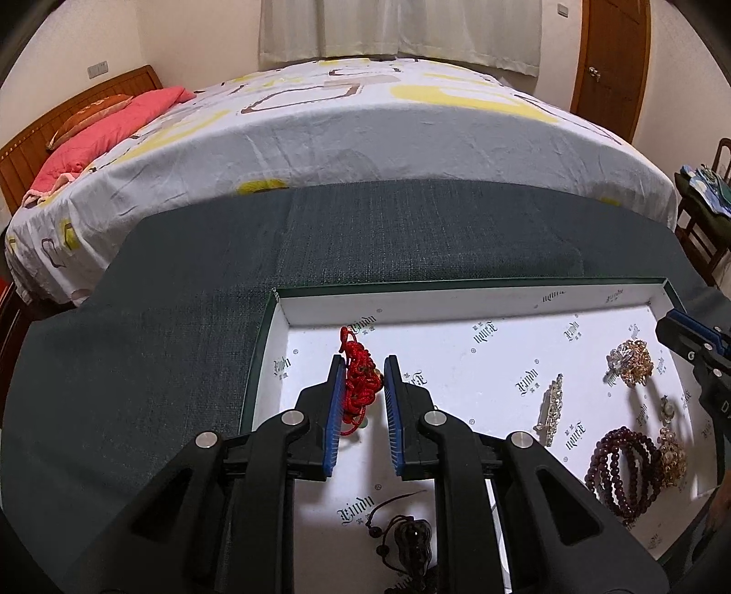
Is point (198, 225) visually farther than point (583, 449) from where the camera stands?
Yes

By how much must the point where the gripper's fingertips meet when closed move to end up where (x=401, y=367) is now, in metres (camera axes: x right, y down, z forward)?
(0.021, 0.006, 0.025)

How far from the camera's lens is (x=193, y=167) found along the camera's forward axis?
0.334 meters

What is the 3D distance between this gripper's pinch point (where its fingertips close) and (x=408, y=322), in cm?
5.3

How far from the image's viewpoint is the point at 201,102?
0.698m

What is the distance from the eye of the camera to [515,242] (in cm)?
24.7

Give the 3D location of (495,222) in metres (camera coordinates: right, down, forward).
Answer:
(0.135, -0.076, 0.267)

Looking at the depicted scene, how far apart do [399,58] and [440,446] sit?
177.6 centimetres

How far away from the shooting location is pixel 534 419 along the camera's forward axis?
5.03 inches

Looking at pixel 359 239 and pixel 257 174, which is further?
pixel 257 174

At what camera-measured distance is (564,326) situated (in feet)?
0.537

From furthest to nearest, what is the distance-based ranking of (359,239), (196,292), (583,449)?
(359,239), (196,292), (583,449)

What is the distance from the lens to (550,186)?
1.083 ft

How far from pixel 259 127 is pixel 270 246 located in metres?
0.197

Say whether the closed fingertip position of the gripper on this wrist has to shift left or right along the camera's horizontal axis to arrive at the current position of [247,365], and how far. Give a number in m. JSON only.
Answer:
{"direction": "left", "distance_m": 0.073}

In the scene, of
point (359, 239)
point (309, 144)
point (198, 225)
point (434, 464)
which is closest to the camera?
point (434, 464)

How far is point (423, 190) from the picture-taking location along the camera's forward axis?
0.311 m

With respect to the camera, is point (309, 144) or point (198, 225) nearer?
point (198, 225)

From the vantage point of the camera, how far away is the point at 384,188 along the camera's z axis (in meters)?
0.318

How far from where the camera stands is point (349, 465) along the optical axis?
12.2 cm

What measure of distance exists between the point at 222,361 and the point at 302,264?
0.110 metres

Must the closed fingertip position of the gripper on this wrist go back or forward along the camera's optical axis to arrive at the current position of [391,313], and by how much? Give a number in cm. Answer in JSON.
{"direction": "forward", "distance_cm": 3.6}

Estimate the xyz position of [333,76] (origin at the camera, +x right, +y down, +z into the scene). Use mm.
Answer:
(-91, -610, 612)

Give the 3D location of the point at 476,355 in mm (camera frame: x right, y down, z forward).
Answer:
(66, 36, 157)

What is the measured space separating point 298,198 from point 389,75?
537mm

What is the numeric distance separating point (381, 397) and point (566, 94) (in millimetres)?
2276

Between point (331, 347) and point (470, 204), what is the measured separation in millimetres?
229
